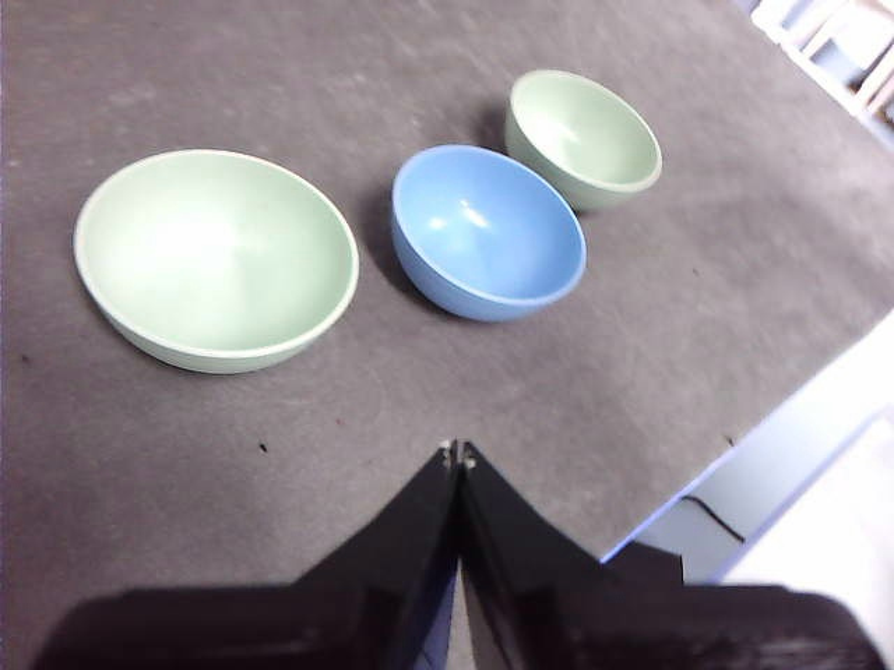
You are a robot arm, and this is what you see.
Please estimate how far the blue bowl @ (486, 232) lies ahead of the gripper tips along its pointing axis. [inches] Around 14.2 inches.
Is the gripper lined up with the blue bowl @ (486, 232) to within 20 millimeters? No.
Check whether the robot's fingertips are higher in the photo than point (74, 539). Yes.
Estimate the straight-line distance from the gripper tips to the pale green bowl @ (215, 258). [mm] Around 301 millimeters.
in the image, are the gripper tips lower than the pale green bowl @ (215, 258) Yes.
